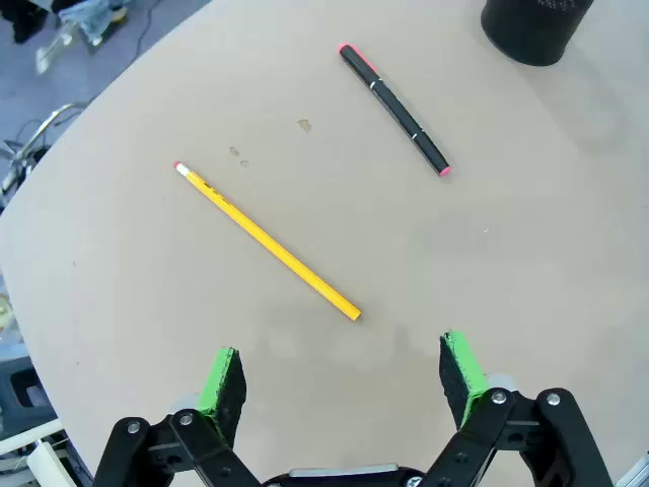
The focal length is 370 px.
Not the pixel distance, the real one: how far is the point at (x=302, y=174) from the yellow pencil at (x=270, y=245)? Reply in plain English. From the point at (x=302, y=174) to the yellow pencil at (x=270, y=245) it is 2.2 inches.
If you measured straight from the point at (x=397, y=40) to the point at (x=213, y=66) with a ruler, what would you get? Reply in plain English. A string stretched from the point at (x=397, y=40) to the point at (x=213, y=66) would measure 6.3 inches.
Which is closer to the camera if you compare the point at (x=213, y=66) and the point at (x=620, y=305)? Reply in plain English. Of the point at (x=213, y=66) and the point at (x=620, y=305), the shallower in depth is the point at (x=620, y=305).
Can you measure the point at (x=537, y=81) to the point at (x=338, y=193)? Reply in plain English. The 3D distance between the point at (x=537, y=81) and the point at (x=338, y=193) comes to 7.5 inches.
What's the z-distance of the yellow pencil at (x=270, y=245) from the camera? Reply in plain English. The yellow pencil at (x=270, y=245) has a depth from the camera of 10.2 inches.
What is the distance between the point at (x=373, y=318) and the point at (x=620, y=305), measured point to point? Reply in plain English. The 3D distance between the point at (x=373, y=318) and the point at (x=620, y=305) comes to 7.7 inches.
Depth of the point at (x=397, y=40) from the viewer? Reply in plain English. The point at (x=397, y=40) appears at a camera distance of 10.4 inches.
